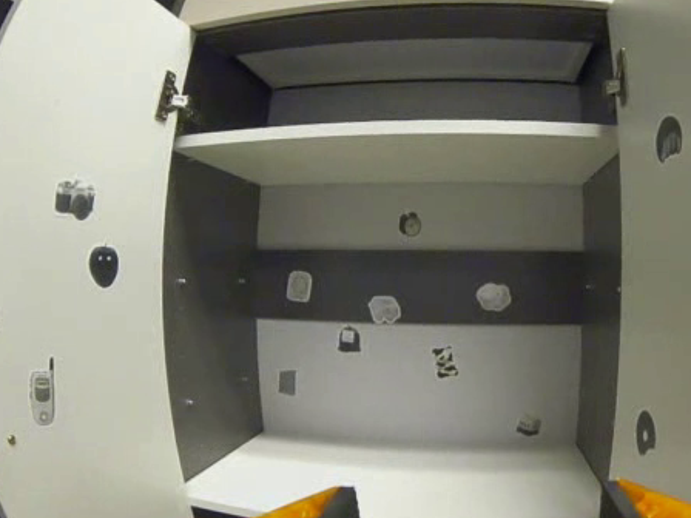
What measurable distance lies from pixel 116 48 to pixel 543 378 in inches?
28.36

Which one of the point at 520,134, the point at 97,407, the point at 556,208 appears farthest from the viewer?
the point at 556,208

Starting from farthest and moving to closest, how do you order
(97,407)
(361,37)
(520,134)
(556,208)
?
(556,208) > (361,37) > (520,134) > (97,407)

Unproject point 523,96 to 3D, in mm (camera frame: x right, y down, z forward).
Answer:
(269, -297, 709)

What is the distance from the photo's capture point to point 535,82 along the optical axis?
69.7 centimetres

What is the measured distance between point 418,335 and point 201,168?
16.08 inches

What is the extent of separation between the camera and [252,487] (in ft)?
1.790

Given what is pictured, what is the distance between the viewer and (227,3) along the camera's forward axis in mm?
508

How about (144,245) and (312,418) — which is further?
(312,418)

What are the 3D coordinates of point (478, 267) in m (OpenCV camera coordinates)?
(0.194, 0.014, 0.705)

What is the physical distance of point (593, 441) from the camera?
0.535 m

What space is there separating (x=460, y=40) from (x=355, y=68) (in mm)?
186

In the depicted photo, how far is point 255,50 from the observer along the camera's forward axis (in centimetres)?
60.4

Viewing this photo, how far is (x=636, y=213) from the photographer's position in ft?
1.221

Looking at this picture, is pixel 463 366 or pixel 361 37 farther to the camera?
pixel 463 366

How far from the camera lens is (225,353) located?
680 millimetres

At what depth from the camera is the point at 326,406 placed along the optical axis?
0.754 meters

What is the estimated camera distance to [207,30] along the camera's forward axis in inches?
20.66

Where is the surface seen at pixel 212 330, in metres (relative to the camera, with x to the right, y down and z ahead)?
(-0.183, 0.106, 0.645)

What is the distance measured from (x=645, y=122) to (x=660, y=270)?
144mm

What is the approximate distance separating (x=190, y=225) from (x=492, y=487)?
513 millimetres

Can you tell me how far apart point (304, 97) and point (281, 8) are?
30.3cm
